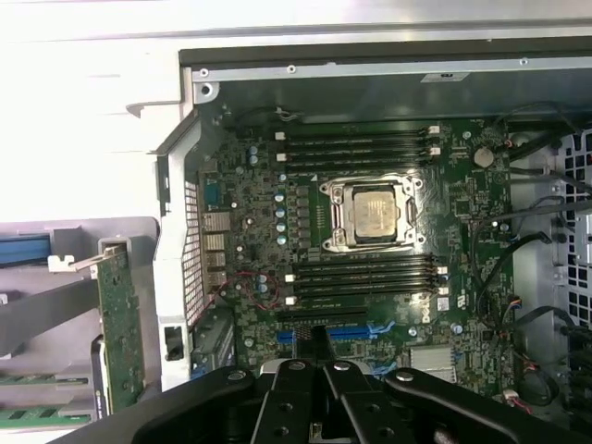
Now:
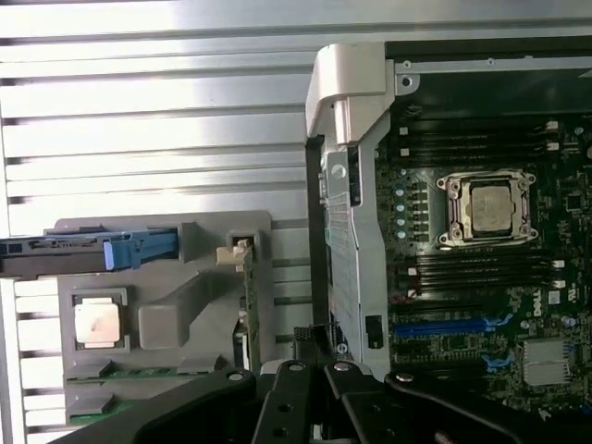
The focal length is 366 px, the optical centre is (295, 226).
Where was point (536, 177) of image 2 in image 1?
[423, 182]
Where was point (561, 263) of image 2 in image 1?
[444, 269]
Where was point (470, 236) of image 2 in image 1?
[353, 242]
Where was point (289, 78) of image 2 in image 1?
hidden
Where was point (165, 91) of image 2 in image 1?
[50, 96]
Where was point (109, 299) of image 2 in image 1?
out of view
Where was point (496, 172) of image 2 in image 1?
[381, 177]
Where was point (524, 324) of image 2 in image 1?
[412, 331]
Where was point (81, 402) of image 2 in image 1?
out of view
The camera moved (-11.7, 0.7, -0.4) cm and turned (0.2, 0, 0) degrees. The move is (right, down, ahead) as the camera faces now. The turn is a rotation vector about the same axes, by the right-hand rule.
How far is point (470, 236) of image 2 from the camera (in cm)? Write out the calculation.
Same point in image 1: (353, 242)
Lens distortion: small
Corrected for the turn = (353, 242) rotated by (-0.2, 0, 0) degrees = (353, 243)
Disparity in x = 353 - 470 = -117 px
Pixels from centre = 353 - 295 = 58 px
Depth = (focal length × move right - pixels from centre × move ahead) / disparity = (366 × (-11.7) - 58 × (-0.4)) / (-117) = (-4282.2 - (-23.2)) / (-117) = -4259 / (-117) = 36.4 cm
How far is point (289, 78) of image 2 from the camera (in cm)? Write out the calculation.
Same point in image 1: hidden, so can't triangulate
Depth by eye ≈ 37.5 cm
